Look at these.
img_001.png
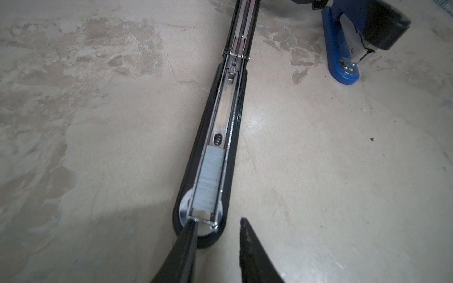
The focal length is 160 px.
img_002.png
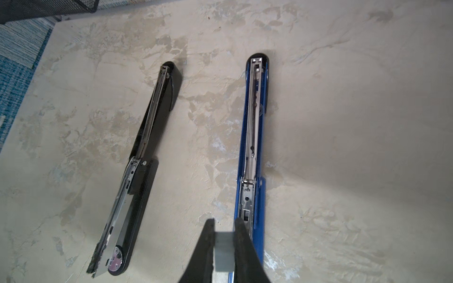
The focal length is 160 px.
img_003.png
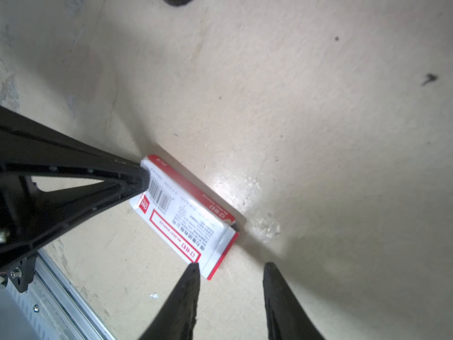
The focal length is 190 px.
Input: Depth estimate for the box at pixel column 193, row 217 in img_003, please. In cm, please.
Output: 11.8
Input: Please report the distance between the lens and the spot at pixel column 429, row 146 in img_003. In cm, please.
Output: 7.3
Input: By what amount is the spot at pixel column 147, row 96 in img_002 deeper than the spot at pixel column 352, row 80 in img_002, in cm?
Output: 9.6
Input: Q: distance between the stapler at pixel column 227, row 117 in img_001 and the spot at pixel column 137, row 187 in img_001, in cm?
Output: 8.3
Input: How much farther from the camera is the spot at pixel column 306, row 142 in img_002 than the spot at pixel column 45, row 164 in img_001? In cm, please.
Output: 7.2
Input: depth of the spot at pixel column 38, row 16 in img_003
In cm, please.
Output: 17.4
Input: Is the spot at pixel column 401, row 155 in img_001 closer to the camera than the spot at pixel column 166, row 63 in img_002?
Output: Yep.
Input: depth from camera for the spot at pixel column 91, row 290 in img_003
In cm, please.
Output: 19.9
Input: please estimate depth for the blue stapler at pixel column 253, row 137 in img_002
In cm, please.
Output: 18.6
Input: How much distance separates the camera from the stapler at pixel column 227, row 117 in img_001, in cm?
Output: 12.7
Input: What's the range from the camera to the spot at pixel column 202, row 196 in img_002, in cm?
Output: 20.6
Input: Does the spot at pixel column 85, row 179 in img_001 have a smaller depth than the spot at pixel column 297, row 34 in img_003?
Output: Nope.
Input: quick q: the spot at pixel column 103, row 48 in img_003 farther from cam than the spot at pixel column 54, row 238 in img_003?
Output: Yep.
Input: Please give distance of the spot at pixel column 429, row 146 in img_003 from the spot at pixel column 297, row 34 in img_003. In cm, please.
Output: 7.0
